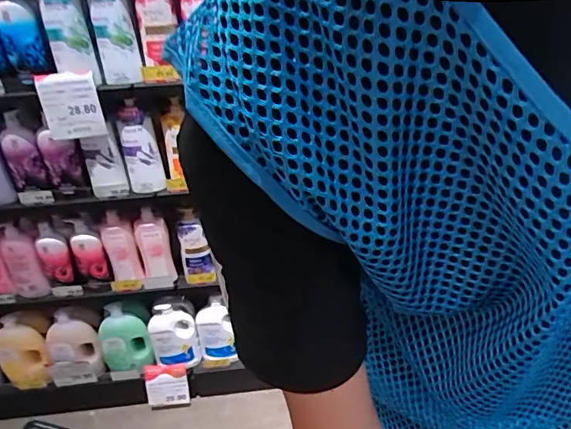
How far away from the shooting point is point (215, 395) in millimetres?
1668

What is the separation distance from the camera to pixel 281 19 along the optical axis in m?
0.21

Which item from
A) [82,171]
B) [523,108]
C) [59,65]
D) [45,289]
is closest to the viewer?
[523,108]

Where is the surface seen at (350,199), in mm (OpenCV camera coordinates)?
(33, -7, 232)

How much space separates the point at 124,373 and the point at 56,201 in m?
0.70

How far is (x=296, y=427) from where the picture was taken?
36.3 cm

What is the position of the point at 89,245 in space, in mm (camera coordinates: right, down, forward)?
(-599, 96, 1406)

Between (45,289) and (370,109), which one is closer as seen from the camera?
(370,109)

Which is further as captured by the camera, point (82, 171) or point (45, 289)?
point (45, 289)

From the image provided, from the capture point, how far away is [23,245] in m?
1.43

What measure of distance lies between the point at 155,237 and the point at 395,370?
1.14m

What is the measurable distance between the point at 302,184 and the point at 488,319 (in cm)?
17.8

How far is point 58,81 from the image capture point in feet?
3.80

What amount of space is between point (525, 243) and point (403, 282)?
0.223 ft

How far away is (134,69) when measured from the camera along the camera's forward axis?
117.9 centimetres

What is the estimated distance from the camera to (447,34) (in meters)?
0.19

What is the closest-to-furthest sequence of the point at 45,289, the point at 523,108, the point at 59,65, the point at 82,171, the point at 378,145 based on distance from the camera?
the point at 523,108 < the point at 378,145 < the point at 59,65 < the point at 82,171 < the point at 45,289

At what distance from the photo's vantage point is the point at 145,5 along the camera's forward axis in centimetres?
111.4

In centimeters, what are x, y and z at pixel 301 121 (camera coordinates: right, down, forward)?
(0.8, -4.3, 21.7)

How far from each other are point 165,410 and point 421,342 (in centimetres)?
152.8

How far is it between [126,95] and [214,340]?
0.84 m

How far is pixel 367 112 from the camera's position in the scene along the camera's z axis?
0.683 feet
